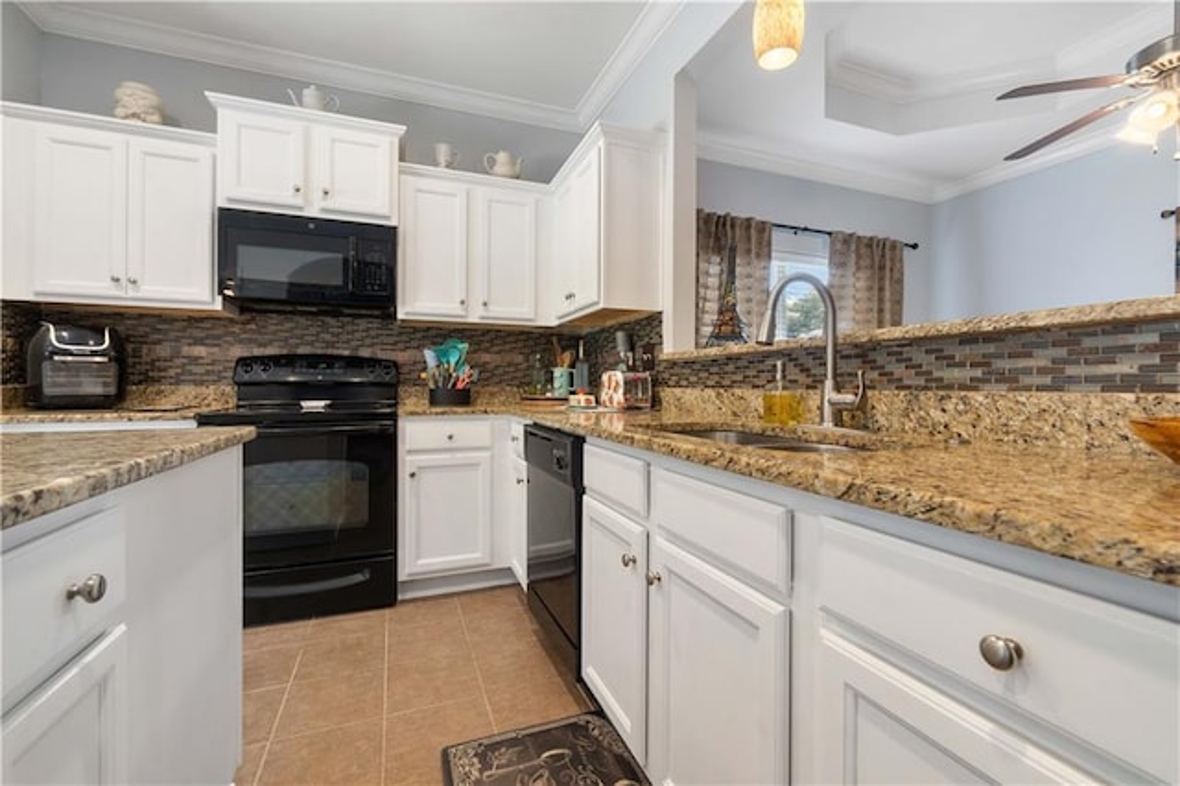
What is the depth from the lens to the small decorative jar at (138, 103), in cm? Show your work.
Edge pixels: (113, 108), (163, 108)
True span across the view: about 23.4 cm
Span in pixels = 163 - 113 = 50 px
Focal length: about 490 px
Depth = focal length * true span / span in pixels = 490 * 23.4 / 50 = 229.3 cm
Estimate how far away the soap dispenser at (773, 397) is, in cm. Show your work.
Edge pixels: (776, 360), (771, 423)
True span across the view: about 19.5 cm
Span in pixels = sqrt((776 - 771)^2 + (423 - 360)^2) = 63 px
Depth = focal length * true span / span in pixels = 490 * 19.5 / 63 = 151.7 cm
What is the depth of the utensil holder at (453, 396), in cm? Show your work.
Edge pixels: (428, 397), (472, 397)
True span across the view: about 23.2 cm
Span in pixels = 472 - 428 = 44 px
Depth = focal length * true span / span in pixels = 490 * 23.2 / 44 = 258.4 cm
